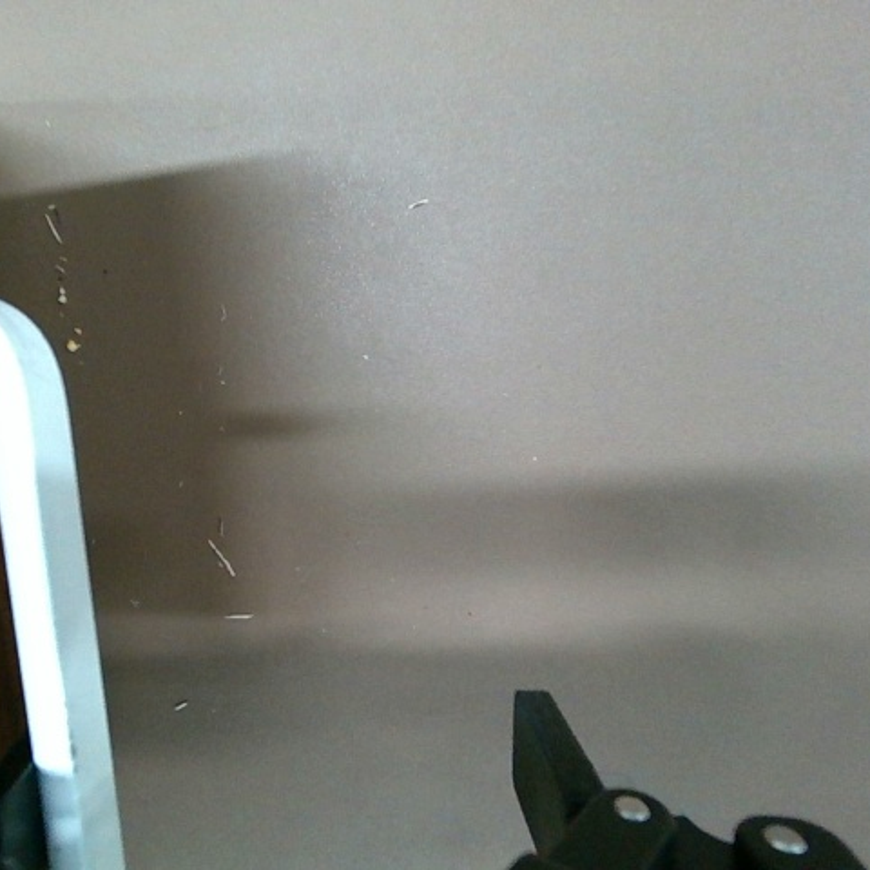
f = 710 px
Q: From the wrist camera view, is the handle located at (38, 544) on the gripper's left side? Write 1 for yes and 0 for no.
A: 1
